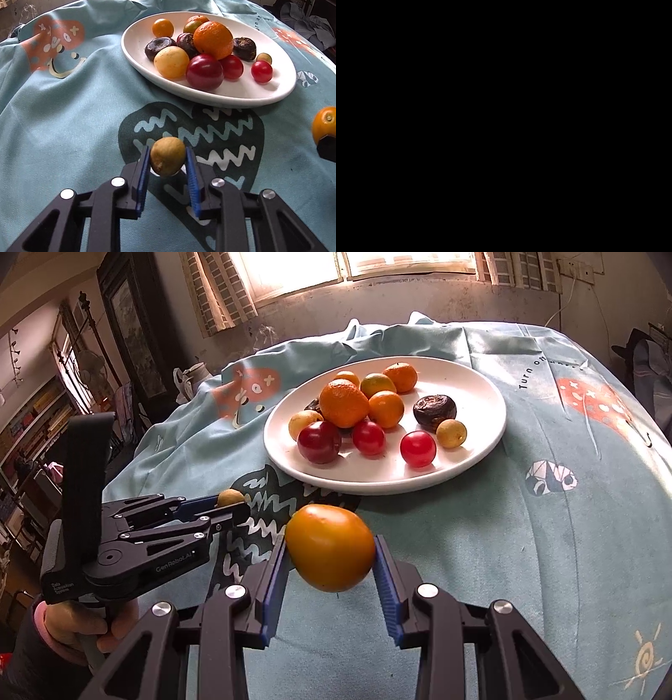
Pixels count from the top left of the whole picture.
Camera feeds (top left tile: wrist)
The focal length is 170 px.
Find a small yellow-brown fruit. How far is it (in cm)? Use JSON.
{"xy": [167, 156], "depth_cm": 10.8}
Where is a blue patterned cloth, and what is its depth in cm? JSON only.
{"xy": [43, 125], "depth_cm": 14.6}
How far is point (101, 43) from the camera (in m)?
0.256
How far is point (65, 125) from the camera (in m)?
0.149
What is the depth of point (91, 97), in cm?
17.9
